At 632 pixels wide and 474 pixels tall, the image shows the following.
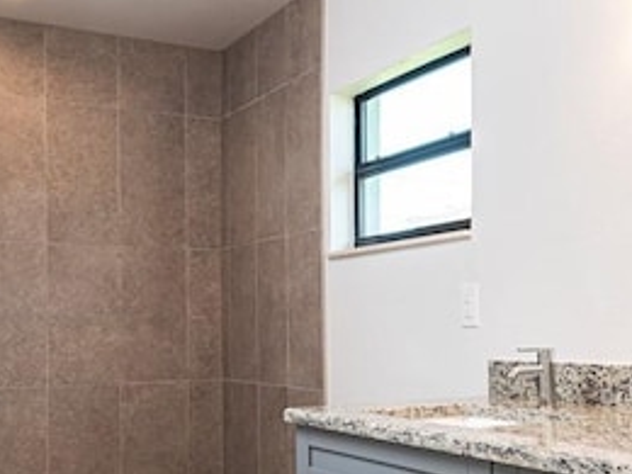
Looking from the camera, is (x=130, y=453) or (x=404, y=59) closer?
(x=404, y=59)

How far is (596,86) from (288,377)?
194 cm

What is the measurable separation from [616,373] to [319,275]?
158 cm

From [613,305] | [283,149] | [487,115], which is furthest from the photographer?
[283,149]

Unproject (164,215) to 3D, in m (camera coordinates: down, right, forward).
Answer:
(-0.09, -0.67, 4.32)

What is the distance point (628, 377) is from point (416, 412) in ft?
1.65

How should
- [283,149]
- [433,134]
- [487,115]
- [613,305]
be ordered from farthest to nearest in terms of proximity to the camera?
[283,149]
[433,134]
[487,115]
[613,305]

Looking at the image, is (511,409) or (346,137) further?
(346,137)

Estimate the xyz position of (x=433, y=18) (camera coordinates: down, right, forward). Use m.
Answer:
(-0.67, 0.37, 2.94)

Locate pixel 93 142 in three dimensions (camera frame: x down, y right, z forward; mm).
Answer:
(-399, -949, 4209)

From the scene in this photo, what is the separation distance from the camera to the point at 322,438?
7.07 ft

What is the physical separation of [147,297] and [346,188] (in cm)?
121

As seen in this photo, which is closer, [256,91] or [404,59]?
[404,59]

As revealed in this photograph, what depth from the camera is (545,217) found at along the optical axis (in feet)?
7.86

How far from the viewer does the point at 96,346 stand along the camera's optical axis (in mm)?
4143

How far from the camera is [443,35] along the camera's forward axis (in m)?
2.88

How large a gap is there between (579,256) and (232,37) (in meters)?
2.44

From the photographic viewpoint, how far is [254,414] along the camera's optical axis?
404cm

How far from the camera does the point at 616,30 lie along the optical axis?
222cm

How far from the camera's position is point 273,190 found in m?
3.93

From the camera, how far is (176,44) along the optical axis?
4.41 meters

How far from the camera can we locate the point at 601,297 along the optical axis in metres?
2.21

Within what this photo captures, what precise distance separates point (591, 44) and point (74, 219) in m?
2.55
